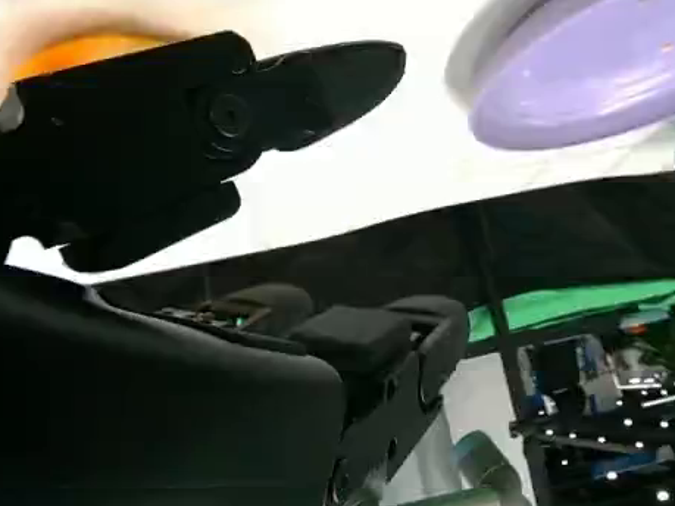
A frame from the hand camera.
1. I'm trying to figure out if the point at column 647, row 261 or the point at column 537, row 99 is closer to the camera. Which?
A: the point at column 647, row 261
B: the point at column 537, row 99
B
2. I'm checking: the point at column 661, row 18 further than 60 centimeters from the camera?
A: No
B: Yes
A
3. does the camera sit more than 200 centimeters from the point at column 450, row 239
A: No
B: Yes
A
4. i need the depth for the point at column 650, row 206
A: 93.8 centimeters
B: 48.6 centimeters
A
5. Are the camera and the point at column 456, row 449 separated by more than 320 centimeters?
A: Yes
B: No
B
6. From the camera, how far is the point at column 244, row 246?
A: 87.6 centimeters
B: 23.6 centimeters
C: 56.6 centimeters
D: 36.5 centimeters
C
